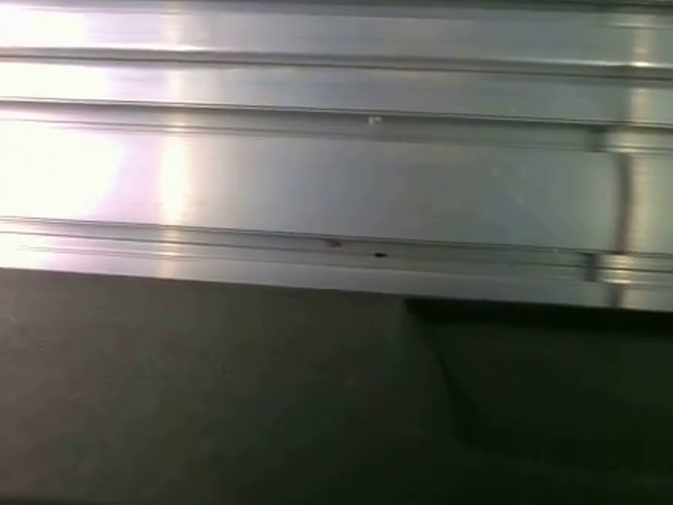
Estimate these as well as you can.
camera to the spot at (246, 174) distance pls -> 21.3 centimeters.
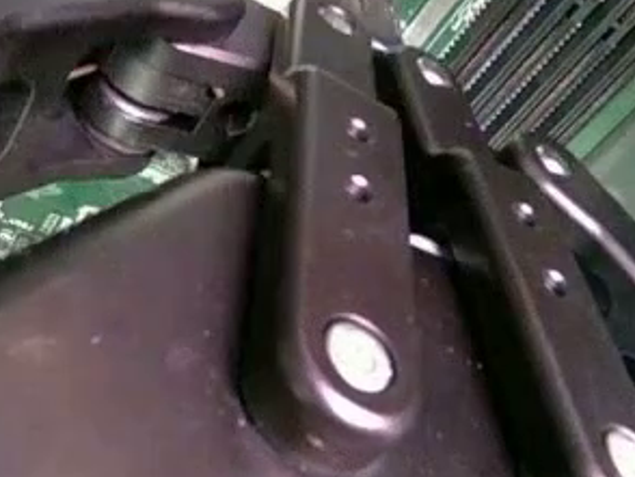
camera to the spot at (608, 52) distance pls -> 19.0 centimeters.
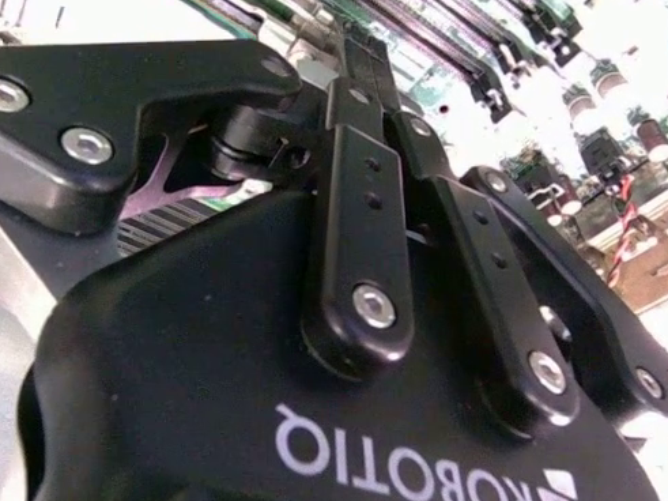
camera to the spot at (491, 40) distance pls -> 14.4 centimeters.
